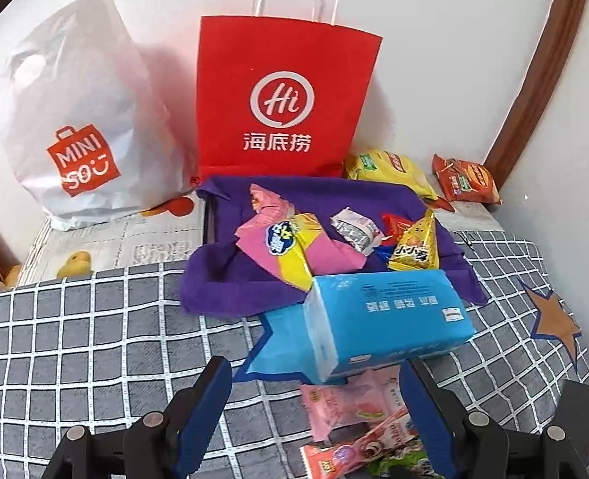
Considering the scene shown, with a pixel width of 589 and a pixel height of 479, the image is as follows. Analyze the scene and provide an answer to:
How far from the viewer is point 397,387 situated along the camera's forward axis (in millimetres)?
225

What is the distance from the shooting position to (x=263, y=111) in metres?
0.37

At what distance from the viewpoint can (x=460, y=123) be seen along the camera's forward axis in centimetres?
54.9

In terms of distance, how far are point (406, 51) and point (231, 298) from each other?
0.50 metres

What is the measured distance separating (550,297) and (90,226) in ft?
2.59

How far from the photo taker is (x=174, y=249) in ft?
1.12

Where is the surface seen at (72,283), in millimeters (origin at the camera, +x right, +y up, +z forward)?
(-260, -38, 263)

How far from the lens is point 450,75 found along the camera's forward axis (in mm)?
460

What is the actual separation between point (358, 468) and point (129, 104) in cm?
43.8

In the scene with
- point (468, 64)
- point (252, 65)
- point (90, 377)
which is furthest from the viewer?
point (468, 64)

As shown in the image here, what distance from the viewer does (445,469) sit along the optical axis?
2.06 inches

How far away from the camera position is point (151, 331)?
24.9 centimetres

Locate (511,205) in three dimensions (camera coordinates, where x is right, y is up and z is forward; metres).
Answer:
(0.561, 0.113, 0.606)

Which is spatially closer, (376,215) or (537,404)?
(537,404)

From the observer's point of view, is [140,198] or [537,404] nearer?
[537,404]

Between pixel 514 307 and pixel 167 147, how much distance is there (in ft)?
1.84

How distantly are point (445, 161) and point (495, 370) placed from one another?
469 millimetres

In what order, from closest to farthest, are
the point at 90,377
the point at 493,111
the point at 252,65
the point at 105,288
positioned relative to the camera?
the point at 90,377 → the point at 105,288 → the point at 252,65 → the point at 493,111

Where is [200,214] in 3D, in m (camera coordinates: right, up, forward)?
(-0.135, 0.038, 0.403)

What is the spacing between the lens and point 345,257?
11.01 inches

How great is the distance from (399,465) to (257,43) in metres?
0.45

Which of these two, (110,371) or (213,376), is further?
(110,371)

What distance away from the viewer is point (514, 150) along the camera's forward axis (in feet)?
1.84
